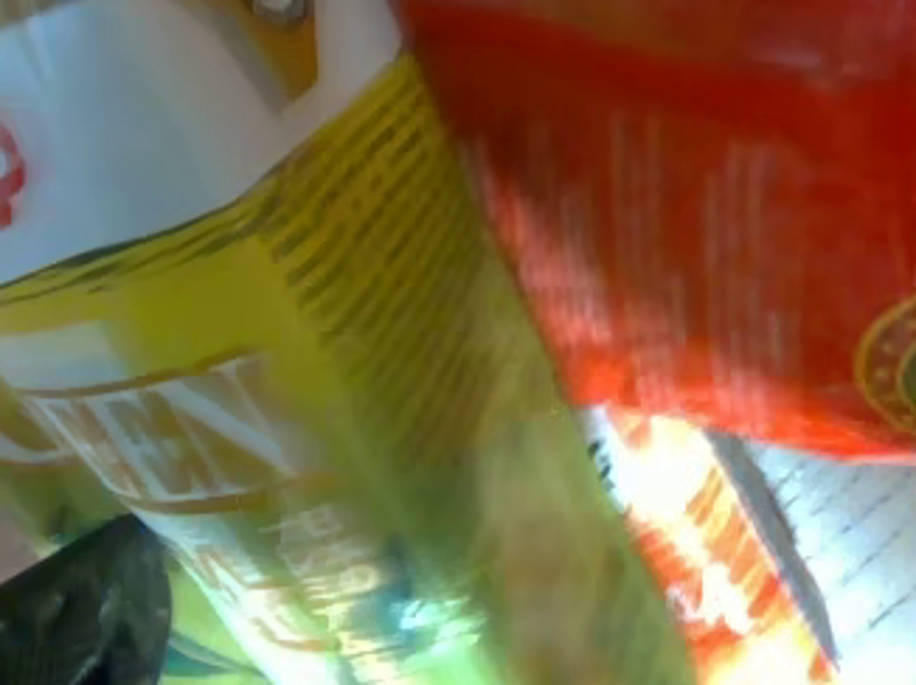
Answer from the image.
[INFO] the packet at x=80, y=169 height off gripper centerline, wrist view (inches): 2 up
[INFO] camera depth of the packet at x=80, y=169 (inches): 3
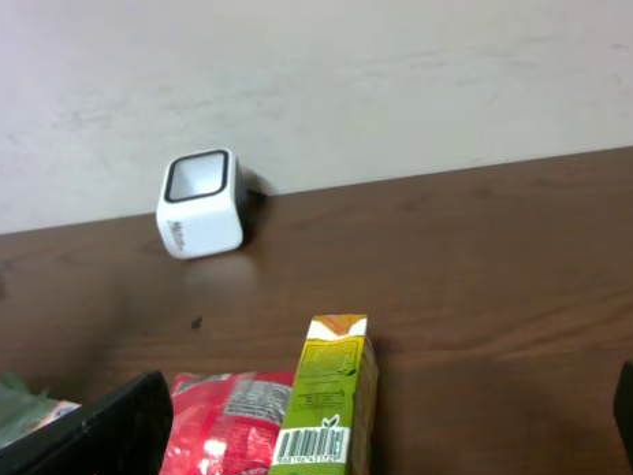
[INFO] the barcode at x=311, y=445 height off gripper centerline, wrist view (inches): 4 down
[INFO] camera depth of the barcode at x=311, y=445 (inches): 8
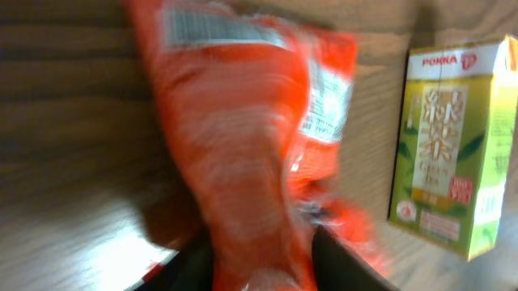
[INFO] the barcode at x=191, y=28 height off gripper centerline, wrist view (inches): 3 up
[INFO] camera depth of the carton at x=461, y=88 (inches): 6
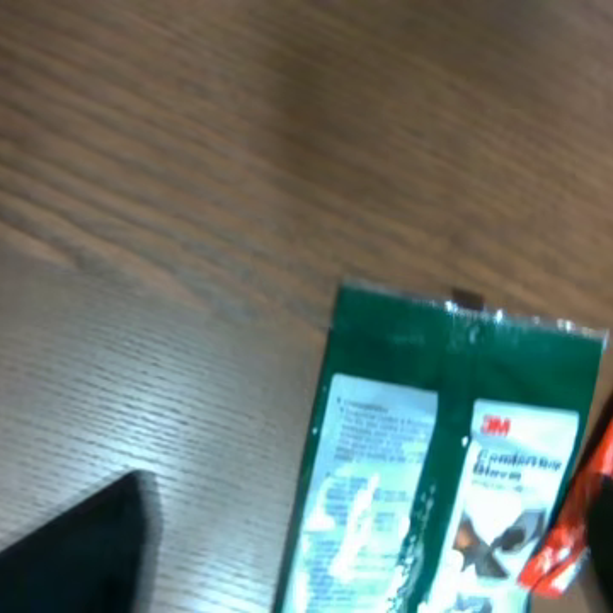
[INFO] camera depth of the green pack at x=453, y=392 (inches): 10
